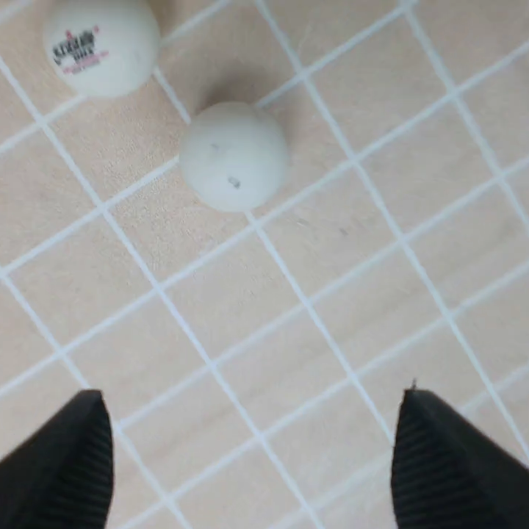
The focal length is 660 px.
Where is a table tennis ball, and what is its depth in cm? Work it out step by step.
Position in the image: (102, 31)
Endpoints: (45, 48), (159, 48)
Size in pixels = 159 − 45 = 114 px
Actual size ≈ 3.7 cm
Distance = focal length × actual size ÷ size in pixels = 660 × 3.7 ÷ 114 = 21.4 cm
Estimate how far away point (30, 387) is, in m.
0.273
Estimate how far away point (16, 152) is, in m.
0.257
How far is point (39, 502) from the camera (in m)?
0.080
